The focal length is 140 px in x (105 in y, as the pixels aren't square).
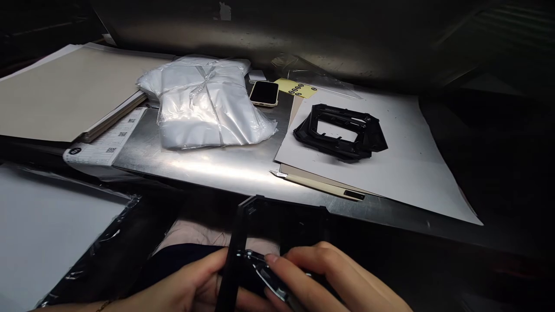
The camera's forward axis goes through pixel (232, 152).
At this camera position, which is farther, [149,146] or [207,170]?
[149,146]

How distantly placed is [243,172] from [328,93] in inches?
16.94

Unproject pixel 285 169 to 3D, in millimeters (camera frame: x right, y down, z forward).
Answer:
(97, 41, 250)

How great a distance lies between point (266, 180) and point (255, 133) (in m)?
0.12

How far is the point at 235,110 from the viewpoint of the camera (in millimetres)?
301

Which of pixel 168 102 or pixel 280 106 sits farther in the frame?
pixel 280 106

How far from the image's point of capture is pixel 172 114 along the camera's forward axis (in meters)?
0.30

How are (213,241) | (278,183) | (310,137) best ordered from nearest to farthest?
1. (278,183)
2. (310,137)
3. (213,241)

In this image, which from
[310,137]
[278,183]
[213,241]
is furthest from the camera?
[213,241]

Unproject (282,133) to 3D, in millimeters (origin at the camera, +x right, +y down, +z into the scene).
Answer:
(113, -59, 310)

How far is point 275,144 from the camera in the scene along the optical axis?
0.950ft

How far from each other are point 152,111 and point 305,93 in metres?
0.43

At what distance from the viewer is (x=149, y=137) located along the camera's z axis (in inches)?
11.27

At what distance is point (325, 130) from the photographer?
0.33 meters

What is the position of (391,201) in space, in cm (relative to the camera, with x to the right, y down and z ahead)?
(26.8, 10.9, 22.9)

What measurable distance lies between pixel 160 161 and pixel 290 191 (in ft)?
0.79

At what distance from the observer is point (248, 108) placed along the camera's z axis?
311mm

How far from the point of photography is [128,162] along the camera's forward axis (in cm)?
24.7

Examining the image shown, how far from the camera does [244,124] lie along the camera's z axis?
287 millimetres

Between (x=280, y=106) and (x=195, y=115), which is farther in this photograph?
(x=280, y=106)

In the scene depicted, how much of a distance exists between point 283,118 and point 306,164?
6.52 inches

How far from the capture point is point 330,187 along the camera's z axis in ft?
0.76

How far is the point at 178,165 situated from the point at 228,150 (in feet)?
0.33
